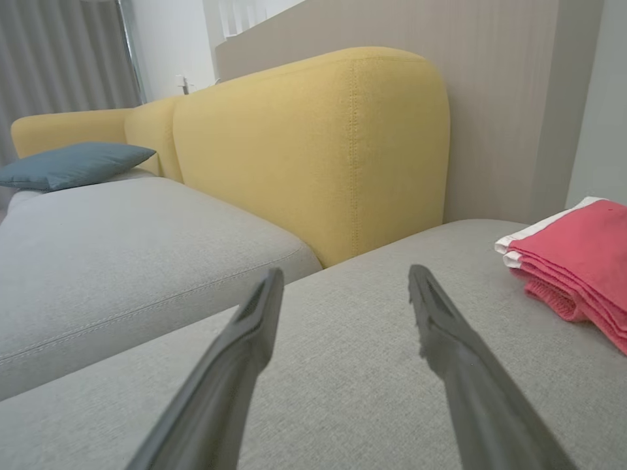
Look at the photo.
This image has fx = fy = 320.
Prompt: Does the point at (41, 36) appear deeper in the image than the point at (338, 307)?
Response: yes

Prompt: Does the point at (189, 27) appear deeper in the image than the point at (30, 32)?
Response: no

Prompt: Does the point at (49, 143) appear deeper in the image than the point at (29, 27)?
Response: no

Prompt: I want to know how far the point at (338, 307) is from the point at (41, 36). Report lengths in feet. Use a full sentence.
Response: The estimated distance from the point at (41, 36) to the point at (338, 307) is 12.1 ft.

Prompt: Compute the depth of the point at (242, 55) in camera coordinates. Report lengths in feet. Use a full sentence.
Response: The point at (242, 55) lies at roughly 4.6 ft from the camera.

